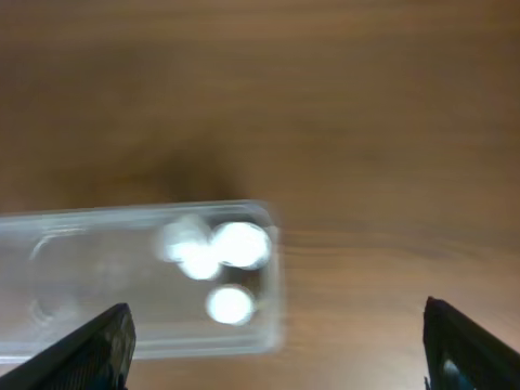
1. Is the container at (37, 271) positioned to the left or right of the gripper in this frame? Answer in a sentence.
Relative to the gripper, the container at (37, 271) is on the left.
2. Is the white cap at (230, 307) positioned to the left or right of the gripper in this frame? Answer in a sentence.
Relative to the gripper, the white cap at (230, 307) is on the left.
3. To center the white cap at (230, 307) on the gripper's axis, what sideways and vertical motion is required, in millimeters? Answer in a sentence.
It's 29 millimeters to the left and 133 millimeters down in the gripper's frame.
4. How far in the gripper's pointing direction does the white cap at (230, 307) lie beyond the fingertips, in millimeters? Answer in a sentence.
To be level with the white cap at (230, 307), the gripper must still advance 151 millimeters.
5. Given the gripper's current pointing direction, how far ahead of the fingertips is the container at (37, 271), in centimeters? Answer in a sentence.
Projected onto the approach axis, the distance from the fingertips to the container at (37, 271) comes to 27.1 centimeters.
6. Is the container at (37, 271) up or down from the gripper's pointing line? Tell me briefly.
Move the gripper down.
